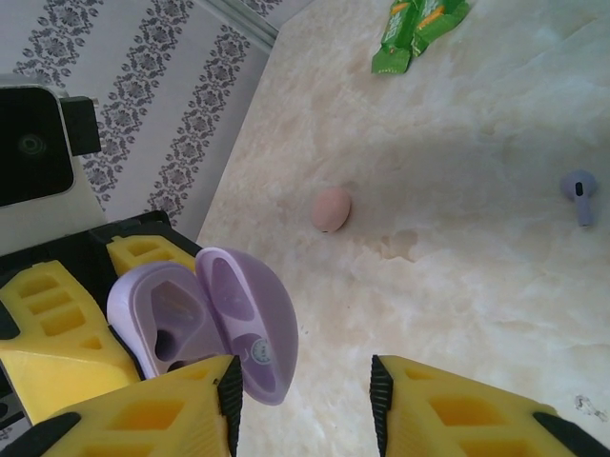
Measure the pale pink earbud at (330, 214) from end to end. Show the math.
Real size: about 4.8 cm
Opposite edges: (328, 232), (334, 186)
Size in the image = sqrt((334 - 328)^2 + (232 - 186)^2) = 46 px
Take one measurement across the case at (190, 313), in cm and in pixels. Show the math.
Real size: about 5.3 cm
Opposite edges: (109, 295), (297, 337)
Size in the image = sqrt((297 - 109)^2 + (337 - 295)^2) = 193 px
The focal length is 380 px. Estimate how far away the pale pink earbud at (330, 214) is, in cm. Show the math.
Distance = focal length * real size / size in the image = 380 * 4.8 / 46 = 39.7 cm
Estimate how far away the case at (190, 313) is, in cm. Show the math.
Distance = focal length * real size / size in the image = 380 * 5.3 / 193 = 10.4 cm
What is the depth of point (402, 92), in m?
0.377
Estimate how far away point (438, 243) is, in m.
0.279
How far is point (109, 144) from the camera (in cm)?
69.2
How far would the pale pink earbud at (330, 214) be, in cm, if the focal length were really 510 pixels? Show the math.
Distance = focal length * real size / size in the image = 510 * 4.8 / 46 = 53.2 cm
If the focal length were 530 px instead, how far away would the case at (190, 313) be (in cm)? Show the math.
Distance = focal length * real size / size in the image = 530 * 5.3 / 193 = 14.6 cm
